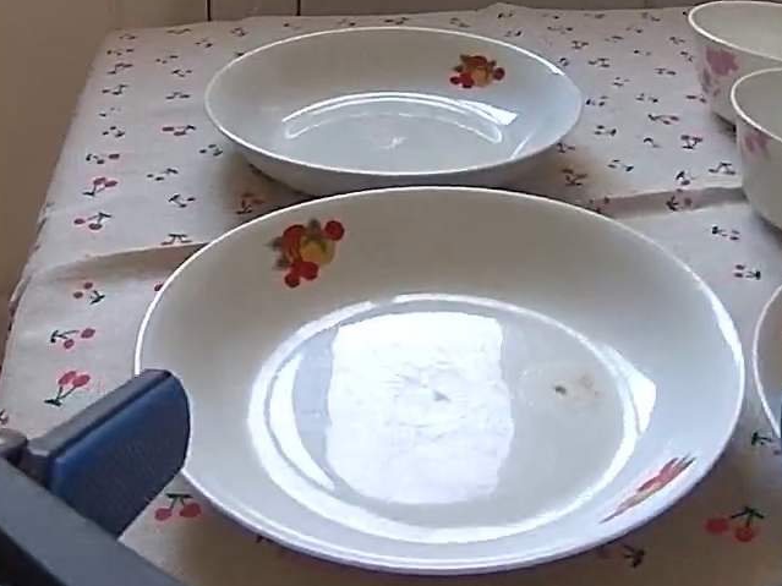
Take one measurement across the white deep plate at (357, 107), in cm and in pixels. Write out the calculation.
True span: about 17.8 cm
Edge pixels: (212, 121), (578, 92)
Apparent span = sqrt((578 - 212)^2 + (121 - 92)^2) = 367 px
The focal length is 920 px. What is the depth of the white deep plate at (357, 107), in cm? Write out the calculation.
Distance = focal length * true span / apparent span = 920 * 17.8 / 367 = 44.6 cm
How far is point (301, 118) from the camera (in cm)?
46.9
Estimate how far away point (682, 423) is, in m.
0.25
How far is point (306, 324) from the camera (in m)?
0.31
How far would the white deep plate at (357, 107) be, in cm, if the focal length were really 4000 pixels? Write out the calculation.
Distance = focal length * true span / apparent span = 4000 * 17.8 / 367 = 194.0 cm
